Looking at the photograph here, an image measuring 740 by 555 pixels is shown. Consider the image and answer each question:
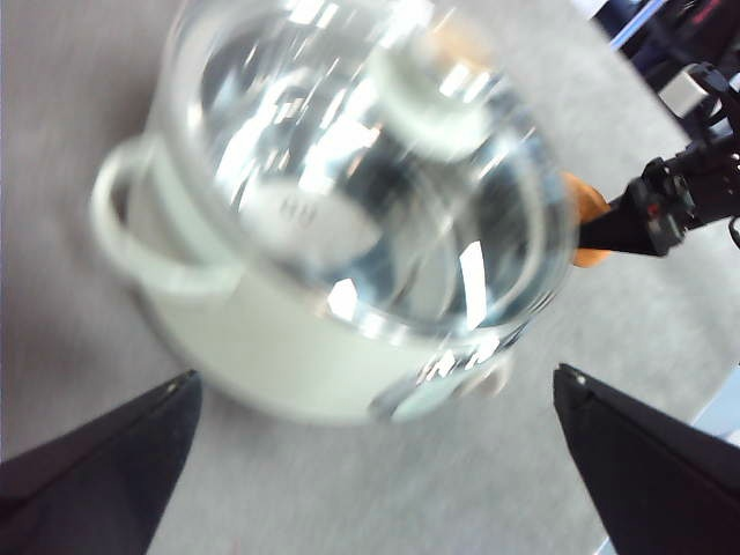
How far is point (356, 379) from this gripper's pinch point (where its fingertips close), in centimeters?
12.5

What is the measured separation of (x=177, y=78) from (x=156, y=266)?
0.091m

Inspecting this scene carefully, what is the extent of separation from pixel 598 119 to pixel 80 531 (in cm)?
77.5

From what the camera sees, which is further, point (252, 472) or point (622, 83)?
point (622, 83)

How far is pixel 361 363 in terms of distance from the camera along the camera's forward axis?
0.797 feet

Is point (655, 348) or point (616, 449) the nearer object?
point (616, 449)

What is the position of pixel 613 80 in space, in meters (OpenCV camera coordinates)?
(0.362, -0.306, 0.815)

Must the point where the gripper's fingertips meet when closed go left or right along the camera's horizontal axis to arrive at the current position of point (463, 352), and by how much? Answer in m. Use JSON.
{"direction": "right", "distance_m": 0.040}

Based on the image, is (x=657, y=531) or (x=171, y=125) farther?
(x=171, y=125)

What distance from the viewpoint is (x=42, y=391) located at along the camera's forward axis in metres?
0.279

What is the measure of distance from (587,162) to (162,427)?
648 mm

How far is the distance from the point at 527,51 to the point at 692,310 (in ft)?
1.325

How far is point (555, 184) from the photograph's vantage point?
334mm

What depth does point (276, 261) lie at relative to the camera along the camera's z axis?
0.216 m

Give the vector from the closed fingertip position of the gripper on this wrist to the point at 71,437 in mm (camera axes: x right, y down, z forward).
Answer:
(-55, 2, -37)

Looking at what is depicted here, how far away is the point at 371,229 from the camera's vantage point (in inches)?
16.26

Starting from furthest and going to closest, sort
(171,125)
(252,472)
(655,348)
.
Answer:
(655,348) > (252,472) > (171,125)

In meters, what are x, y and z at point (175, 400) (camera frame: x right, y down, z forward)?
(-0.044, 0.027, 0.114)

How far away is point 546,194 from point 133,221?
0.242 m

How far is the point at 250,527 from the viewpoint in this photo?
0.956ft

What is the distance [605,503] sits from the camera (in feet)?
0.363

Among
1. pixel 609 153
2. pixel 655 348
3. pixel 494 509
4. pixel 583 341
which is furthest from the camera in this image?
pixel 609 153

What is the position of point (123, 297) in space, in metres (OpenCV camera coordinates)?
(-0.156, 0.012, 0.321)

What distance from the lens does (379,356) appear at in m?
0.238

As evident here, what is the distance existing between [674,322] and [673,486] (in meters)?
0.546

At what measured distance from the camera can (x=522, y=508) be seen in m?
0.371

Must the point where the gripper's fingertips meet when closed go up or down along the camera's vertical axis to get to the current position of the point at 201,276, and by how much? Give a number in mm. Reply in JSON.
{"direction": "up", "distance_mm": 27}
